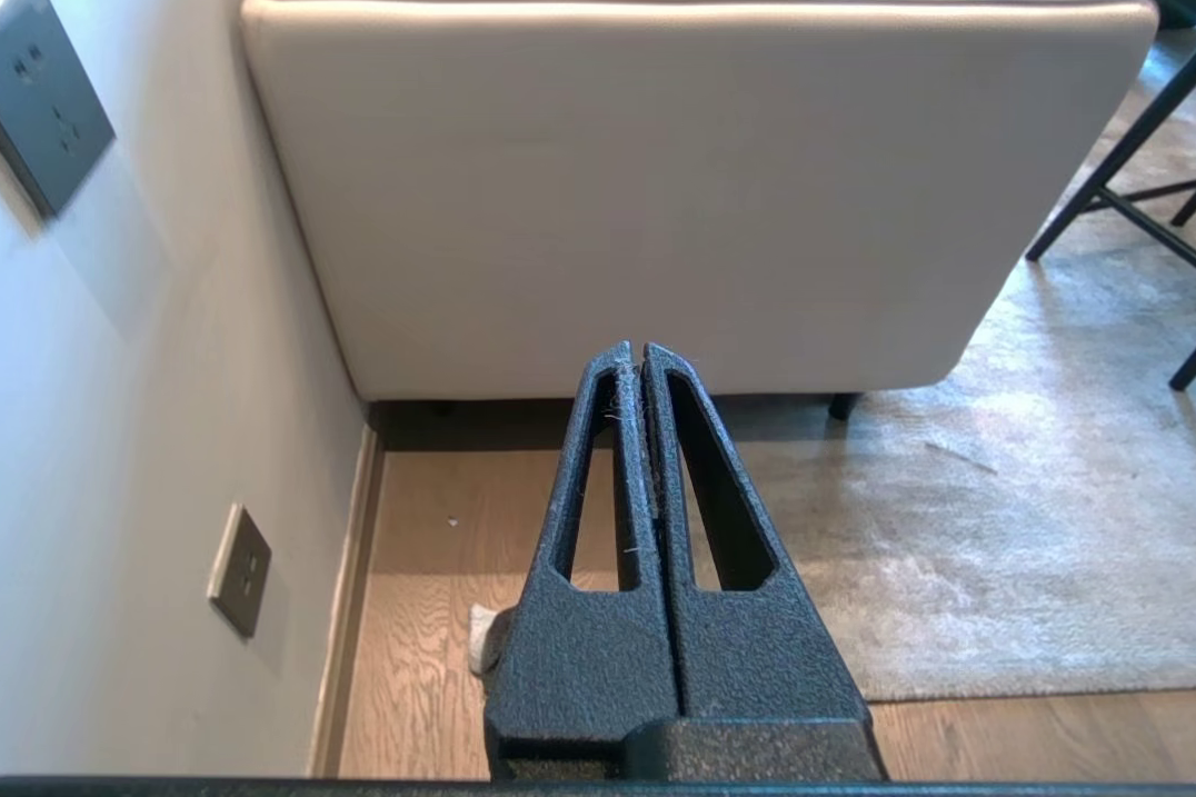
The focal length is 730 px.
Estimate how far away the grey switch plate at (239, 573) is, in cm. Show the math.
Real span ≈ 8.8 cm
Opposite edges: (229, 621), (252, 518)
Apparent span = √((252 − 229)² + (621 − 518)²) = 106 px
Depth = focal length × real span / apparent span = 730 × 8.8 / 106 = 60.6 cm
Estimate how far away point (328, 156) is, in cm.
70.5
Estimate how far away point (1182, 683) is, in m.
0.929
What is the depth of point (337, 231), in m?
0.774
